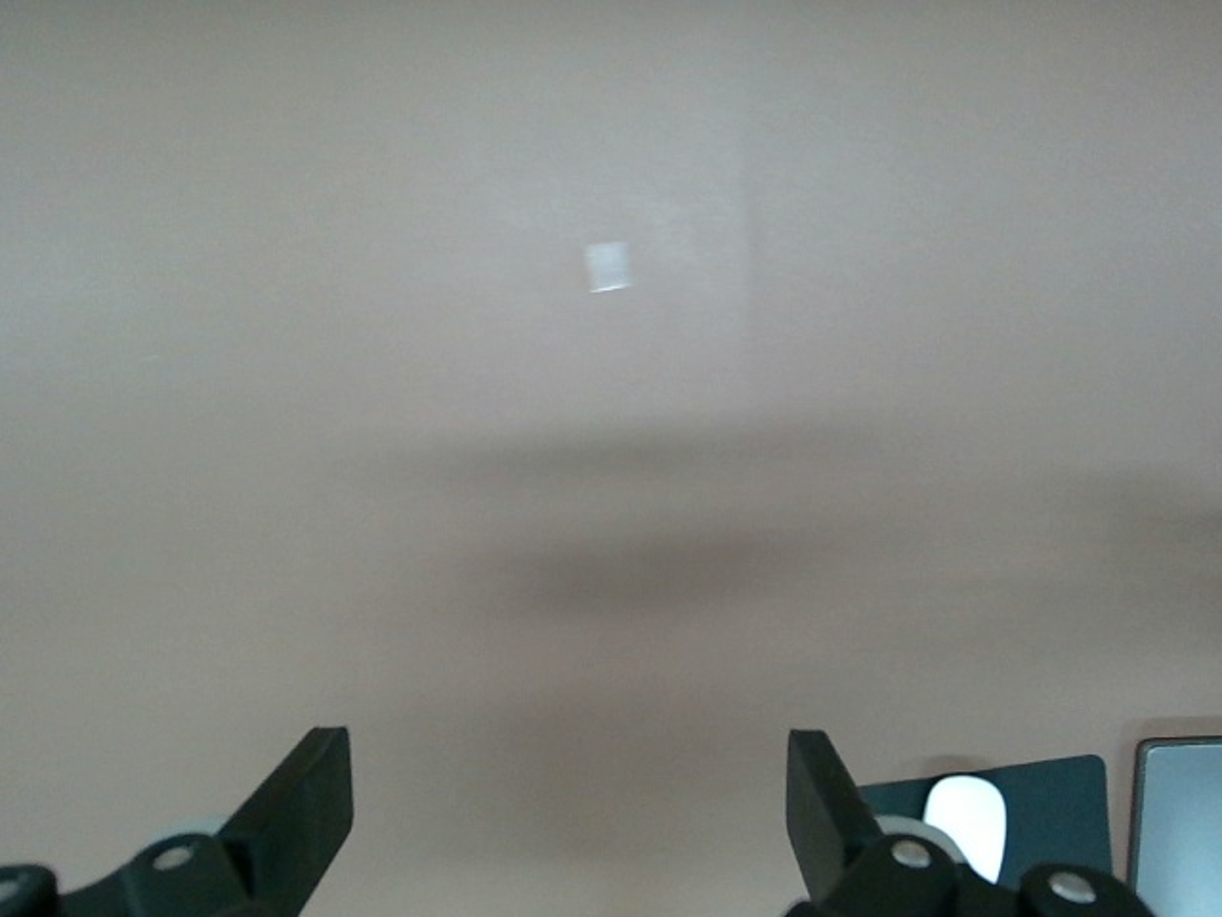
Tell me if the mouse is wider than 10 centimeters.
No
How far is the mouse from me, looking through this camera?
53.7 centimeters
